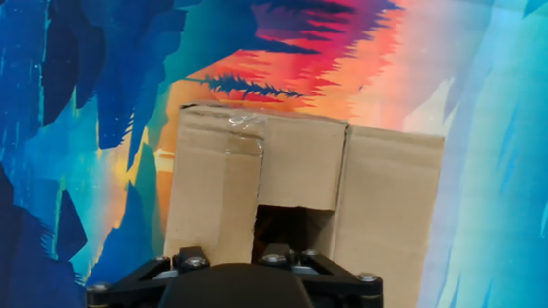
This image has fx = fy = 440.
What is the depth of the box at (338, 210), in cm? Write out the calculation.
True span ≈ 15.7 cm
Edge pixels: (173, 183), (428, 225)
Span in pixels = √((428 − 173)² + (225 − 183)²) = 258 px
Distance = focal length × true span / span in pixels = 440 × 15.7 / 258 = 26.8 cm
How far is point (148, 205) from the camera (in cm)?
42.1
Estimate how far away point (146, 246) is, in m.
0.426
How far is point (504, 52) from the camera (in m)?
0.429
